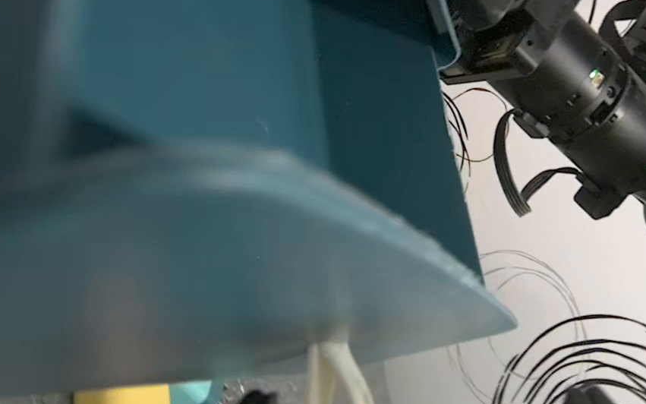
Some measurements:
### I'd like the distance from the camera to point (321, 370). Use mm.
Approx. 111 mm.

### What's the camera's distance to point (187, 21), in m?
Approx. 0.150 m.

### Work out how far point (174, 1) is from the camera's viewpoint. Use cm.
Approx. 14.7 cm.

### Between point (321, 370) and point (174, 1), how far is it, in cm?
Approx. 10.0 cm.

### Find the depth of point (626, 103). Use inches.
Approx. 9.0 in.

